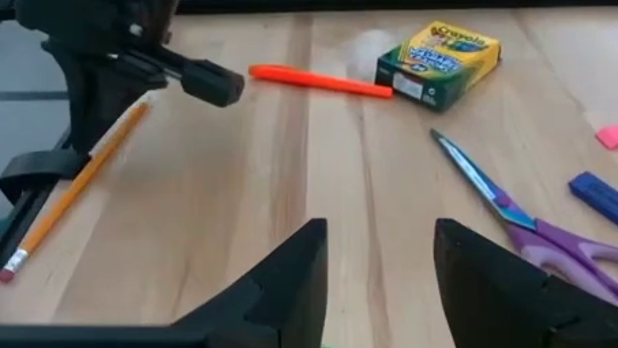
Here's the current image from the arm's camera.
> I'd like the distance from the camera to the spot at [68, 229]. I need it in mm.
Estimated at 301mm.
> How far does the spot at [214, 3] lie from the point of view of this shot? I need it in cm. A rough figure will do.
Roughly 52cm.
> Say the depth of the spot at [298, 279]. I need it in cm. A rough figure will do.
Looks like 7cm.
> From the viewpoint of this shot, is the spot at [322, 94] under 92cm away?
yes
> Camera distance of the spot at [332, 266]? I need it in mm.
267mm.
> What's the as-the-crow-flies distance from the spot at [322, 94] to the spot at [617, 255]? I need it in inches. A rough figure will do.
Estimated: 10in.
